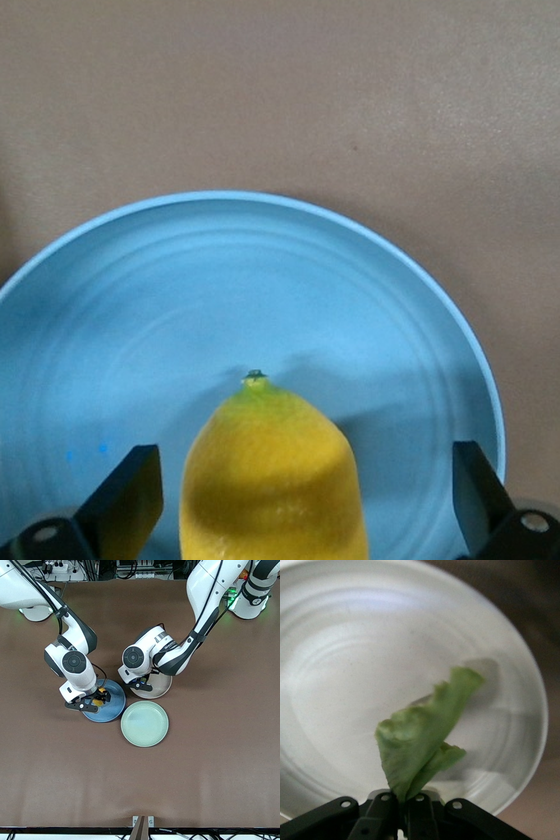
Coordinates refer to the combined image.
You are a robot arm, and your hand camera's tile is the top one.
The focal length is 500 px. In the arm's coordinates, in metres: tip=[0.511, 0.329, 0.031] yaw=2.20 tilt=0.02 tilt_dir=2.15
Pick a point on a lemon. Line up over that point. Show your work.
Lemon: at (271, 485)
Spot straight below the gripper: (308, 449)
Gap right in the image ≈ -0.010 m
Gap up in the image ≈ 0.000 m
Image right, in the arm's axes = (cos(yaw), sin(yaw)) = (cos(2.20), sin(2.20)) = (-0.589, 0.808)
Image up, in the arm's axes = (-sin(yaw), cos(yaw)) = (-0.808, -0.589)
Move = gap right · image right + gap up · image up = -0.010 · (-0.589, 0.808) + 0.000 · (-0.808, -0.589) = (0.006, -0.008) m
New position = tip + move = (0.511, 0.329) + (0.006, -0.008) = (0.517, 0.321) m
Distance to move = √(0.006² + (-0.008)²) = 0.010 m
Lined up already (within 0.02 m)? 0.010 < 0.02, so yes
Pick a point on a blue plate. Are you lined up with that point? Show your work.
Blue plate: at (351, 305)
Spot straight below the gripper: (308, 449)
Gap right in the image ≈ 0.017 m
Gap up in the image ≈ 0.043 m
Image right, in the arm's axes = (cos(yaw), sin(yaw)) = (cos(2.20), sin(2.20)) = (-0.589, 0.808)
Image up, in the arm's axes = (-sin(yaw), cos(yaw)) = (-0.808, -0.589)
Move = gap right · image right + gap up · image up = 0.017 · (-0.589, 0.808) + 0.043 · (-0.808, -0.589) = (-0.045, -0.012) m
New position = tip + move = (0.511, 0.329) + (-0.045, -0.012) = (0.466, 0.317) m
Distance to move = √((-0.045)² + (-0.012)²) = 0.047 m
Lined up (within 0.02 m)? 0.047 ≥ 0.02, so no
